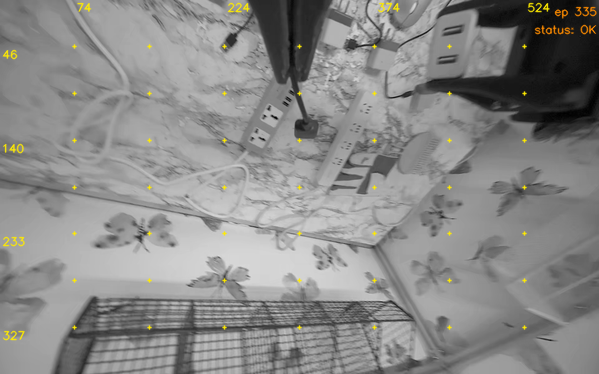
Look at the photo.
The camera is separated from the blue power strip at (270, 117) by 403 mm.
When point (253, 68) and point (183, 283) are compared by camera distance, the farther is point (183, 283).
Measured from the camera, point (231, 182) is 508 mm away.
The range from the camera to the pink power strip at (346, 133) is 467 mm.
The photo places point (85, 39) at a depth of 302 mm.
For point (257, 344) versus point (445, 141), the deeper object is point (445, 141).
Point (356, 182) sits 597 mm from the camera.
